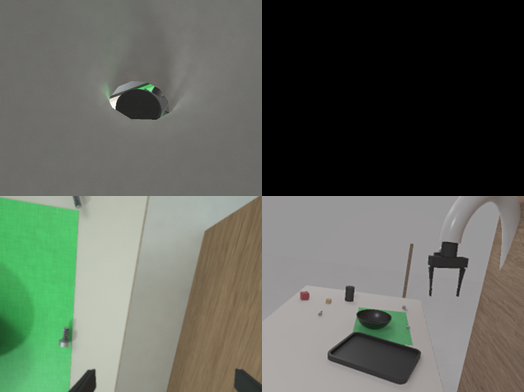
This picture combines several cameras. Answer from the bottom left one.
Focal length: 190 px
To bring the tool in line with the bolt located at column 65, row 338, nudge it left.
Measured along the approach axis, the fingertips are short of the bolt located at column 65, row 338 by 11.7 cm.
